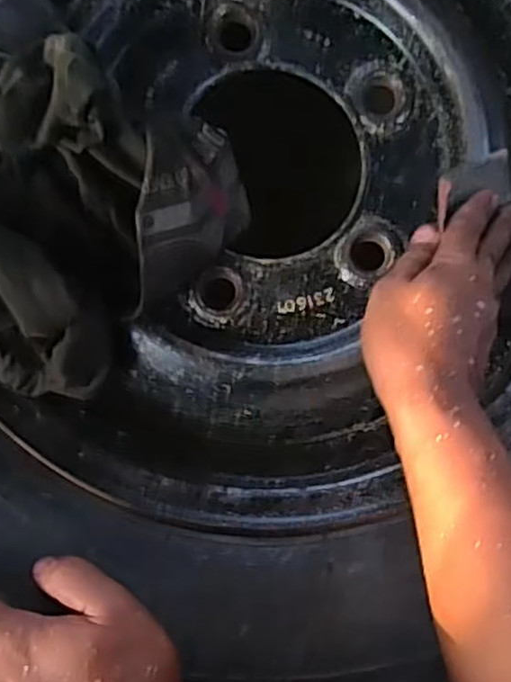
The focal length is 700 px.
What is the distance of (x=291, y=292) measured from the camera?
0.452 m

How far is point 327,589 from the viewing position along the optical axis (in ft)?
1.218

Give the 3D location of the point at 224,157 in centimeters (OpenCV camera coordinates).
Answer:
(-1.7, -10.2, 44.4)

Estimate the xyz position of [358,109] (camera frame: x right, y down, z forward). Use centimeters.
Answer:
(6.6, -13.9, 47.2)

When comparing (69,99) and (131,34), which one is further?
(131,34)

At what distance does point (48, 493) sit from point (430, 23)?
1.175 feet

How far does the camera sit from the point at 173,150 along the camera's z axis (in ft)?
1.323

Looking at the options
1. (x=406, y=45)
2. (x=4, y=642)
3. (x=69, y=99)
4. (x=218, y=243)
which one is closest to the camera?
(x=4, y=642)

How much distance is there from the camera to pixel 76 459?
413 millimetres

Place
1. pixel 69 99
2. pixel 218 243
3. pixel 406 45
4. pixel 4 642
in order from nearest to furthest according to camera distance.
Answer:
1. pixel 4 642
2. pixel 69 99
3. pixel 218 243
4. pixel 406 45

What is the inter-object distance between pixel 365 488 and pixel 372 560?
1.91 inches

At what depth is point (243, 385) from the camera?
429mm

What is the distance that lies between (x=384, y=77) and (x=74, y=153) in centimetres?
20.3

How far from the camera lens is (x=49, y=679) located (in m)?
0.323

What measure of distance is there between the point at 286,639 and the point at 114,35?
371 mm

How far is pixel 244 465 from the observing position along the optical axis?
0.453m

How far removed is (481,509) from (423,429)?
0.165 ft

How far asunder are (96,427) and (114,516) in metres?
0.071

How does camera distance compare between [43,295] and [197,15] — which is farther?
[197,15]

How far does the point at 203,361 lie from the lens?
16.89 inches

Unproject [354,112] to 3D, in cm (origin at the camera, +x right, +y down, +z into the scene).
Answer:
(6.3, -13.5, 46.8)

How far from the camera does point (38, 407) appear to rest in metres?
0.431

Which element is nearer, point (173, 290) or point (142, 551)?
point (142, 551)
